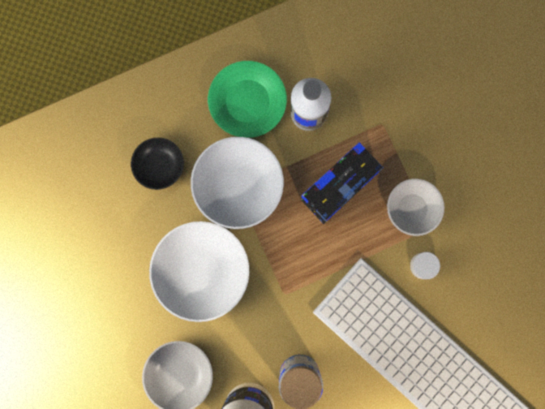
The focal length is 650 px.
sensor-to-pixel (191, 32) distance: 2.017m.
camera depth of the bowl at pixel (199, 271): 1.183m.
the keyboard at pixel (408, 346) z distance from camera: 1.144m.
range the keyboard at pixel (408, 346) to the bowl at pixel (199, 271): 0.395m.
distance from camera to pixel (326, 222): 1.188m.
